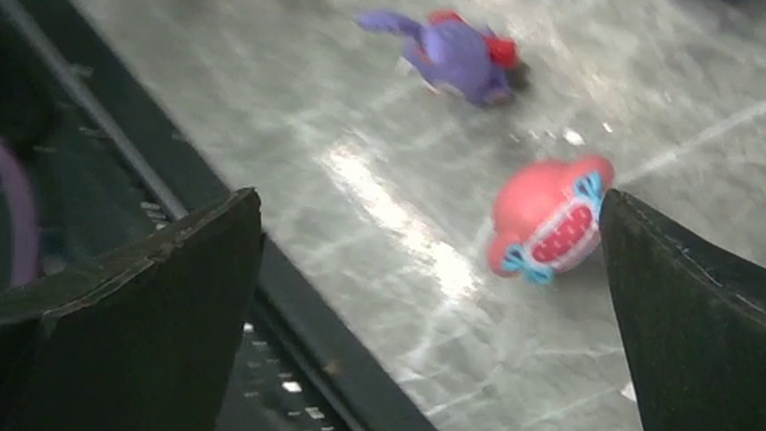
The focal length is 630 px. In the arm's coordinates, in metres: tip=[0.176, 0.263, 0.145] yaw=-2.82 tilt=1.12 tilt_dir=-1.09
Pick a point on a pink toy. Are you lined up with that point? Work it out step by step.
Pink toy: pixel (547, 207)
Going straight down, the gripper lands at: (512, 227)
Offset right in the image ≈ 0.013 m
Offset up in the image ≈ 0.006 m
Image right, in the arm's axes = (cos(yaw), sin(yaw)) = (cos(-2.82), sin(-2.82)) = (-0.949, -0.316)
Image up, in the arm's axes = (-sin(yaw), cos(yaw)) = (0.316, -0.949)
Move = offset right × image right + offset up × image up = 0.013 × (-0.949, -0.316) + 0.006 × (0.316, -0.949) = (-0.010, -0.010) m
Goal = tip + move = (0.176, 0.263) + (-0.010, -0.010) = (0.166, 0.253) m
Distance to move = √((-0.010)² + (-0.010)²) = 0.014 m
Lined up (within 0.02 m)? 0.014 < 0.02, so yes
